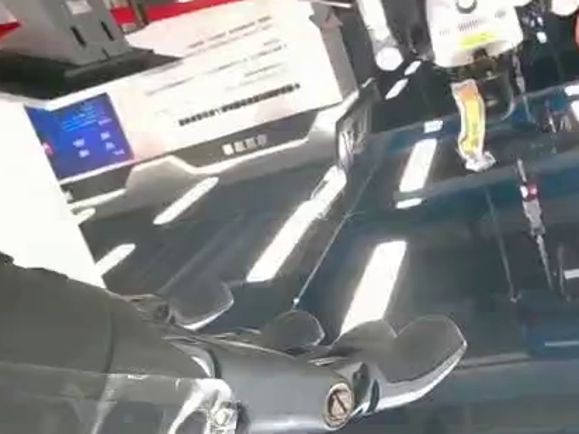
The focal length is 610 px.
Depth to the surface at x=463, y=38, please. Measure in meters.
Answer:
1.93 m
Compute the depth of the surface at x=207, y=44 in camera coordinates. Measure in meters.
Answer:
6.91 m
Given the surface at x=493, y=48 and the surface at x=325, y=99, return the one closer to the camera.
Answer:
the surface at x=493, y=48
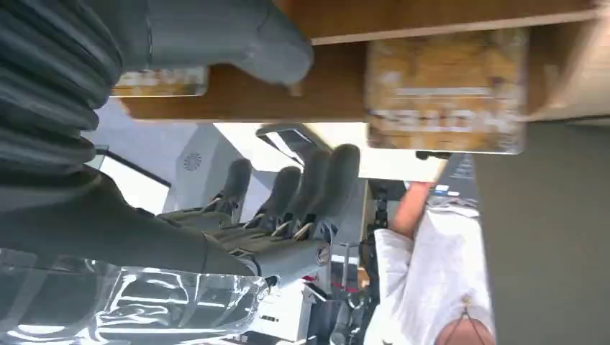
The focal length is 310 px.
Depth to the surface at x=469, y=99, please. Measure in meters.
Answer:
0.12 m
Compute the depth of the surface at x=375, y=55 in camera coordinates. Measure in meters.
Answer:
0.13 m
Given the surface at x=449, y=73 and the surface at x=125, y=83, return the one closer to the camera.
Answer:
the surface at x=449, y=73
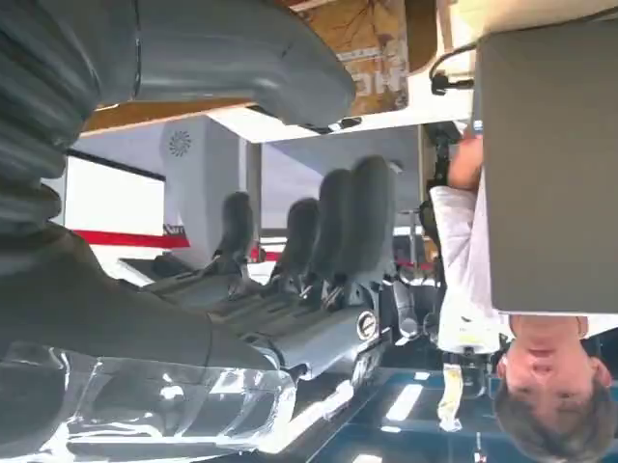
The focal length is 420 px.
Depth to the surface at x=534, y=62, please. Measure in meters.
Answer:
0.34 m
Compute the depth of the surface at x=493, y=213 in camera coordinates. Measure in meters.
Answer:
0.30 m
Given the surface at x=532, y=123 and the surface at x=454, y=340, return the one closer to the camera.
Answer:
the surface at x=532, y=123
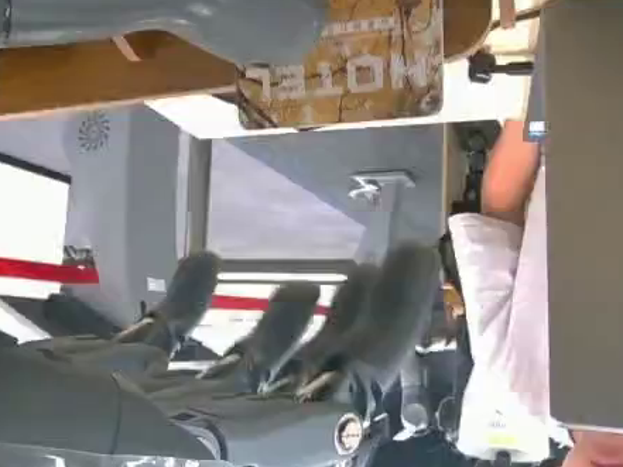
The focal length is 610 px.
Depth to the surface at x=133, y=236, please. Measure in meters.
Answer:
1.36 m
Compute the depth of the surface at x=601, y=202 in camera coordinates. Measure in meters.
Answer:
0.30 m
Given the surface at x=489, y=296 and the surface at x=605, y=357, return the one closer to the camera.
Answer:
the surface at x=605, y=357
